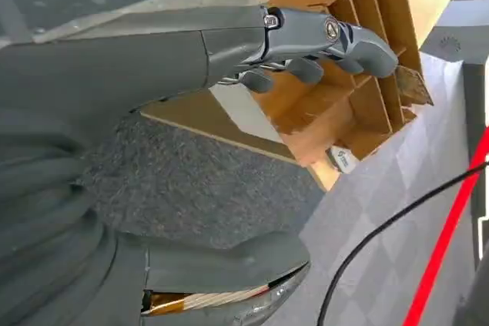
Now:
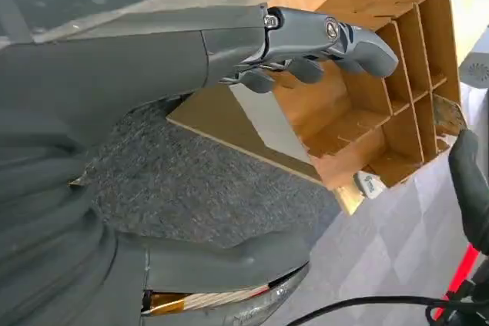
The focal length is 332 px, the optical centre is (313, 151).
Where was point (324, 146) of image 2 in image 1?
[292, 123]
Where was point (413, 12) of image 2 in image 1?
out of view
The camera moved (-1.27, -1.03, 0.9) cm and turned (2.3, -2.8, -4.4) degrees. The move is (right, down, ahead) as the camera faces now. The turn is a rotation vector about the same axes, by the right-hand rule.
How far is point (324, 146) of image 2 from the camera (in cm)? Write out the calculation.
Match in image 1: (292, 123)
Lens distortion: small
Corrected for the turn = (292, 123) rotated by (-2.3, 2.8, 4.4) degrees = (310, 136)
Shift in x = 310 - 324 = -14 px
Pixels from centre = 310 - 313 = -3 px
Depth = (focal length * move right - pixels from centre * move ahead) / shift = (332 * (-1.27) - (-3) * 0.9) / (-14) = (-421.64 - (-2.7)) / (-14) = -418.94 / (-14) = 29.9 cm
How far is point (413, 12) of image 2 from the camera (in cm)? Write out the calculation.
Match in image 1: out of view, so can't triangulate
Depth by eye: about 25.0 cm
